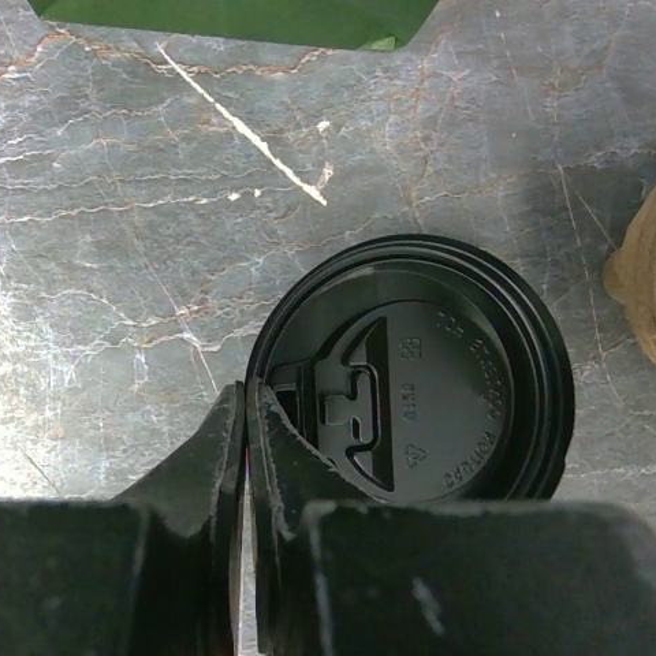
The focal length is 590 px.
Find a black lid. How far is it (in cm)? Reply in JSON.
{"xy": [410, 358], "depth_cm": 16.9}
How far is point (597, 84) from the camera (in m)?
0.182
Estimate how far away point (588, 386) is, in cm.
18.6
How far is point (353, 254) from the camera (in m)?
0.162
